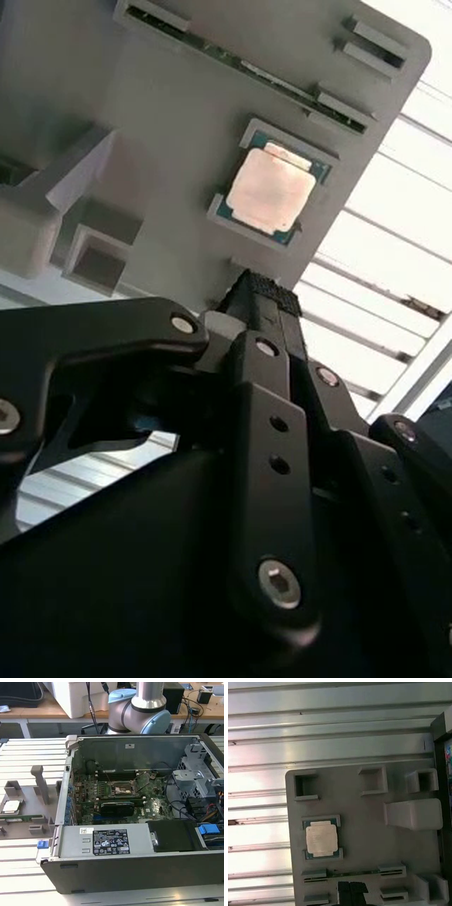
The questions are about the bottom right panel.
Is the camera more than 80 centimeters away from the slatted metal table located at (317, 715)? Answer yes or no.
No

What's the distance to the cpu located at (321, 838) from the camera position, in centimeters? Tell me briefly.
The range from the camera to the cpu located at (321, 838) is 34.2 centimeters.

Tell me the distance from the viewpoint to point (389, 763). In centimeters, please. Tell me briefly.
In camera coordinates, point (389, 763) has a depth of 36.8 centimeters.

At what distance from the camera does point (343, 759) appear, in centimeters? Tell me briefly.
In this image, the depth of point (343, 759) is roughly 37.2 centimeters.

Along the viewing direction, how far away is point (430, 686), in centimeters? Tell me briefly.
The camera sees point (430, 686) at a depth of 38.4 centimeters.

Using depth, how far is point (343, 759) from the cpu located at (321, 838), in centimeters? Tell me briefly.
As the crow flies, point (343, 759) to the cpu located at (321, 838) is 12.2 centimeters.

